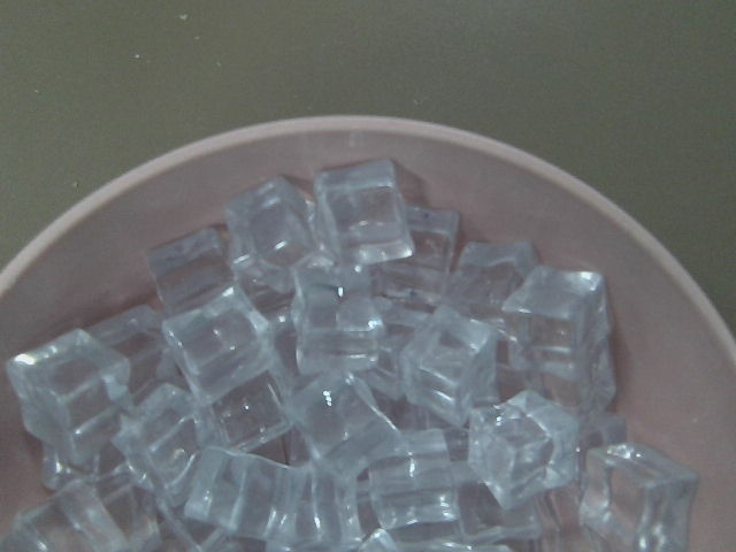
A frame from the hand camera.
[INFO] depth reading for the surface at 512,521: 6 inches
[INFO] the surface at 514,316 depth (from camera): 6 inches
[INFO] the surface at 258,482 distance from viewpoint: 6 inches
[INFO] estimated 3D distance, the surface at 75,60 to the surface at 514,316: 8 inches
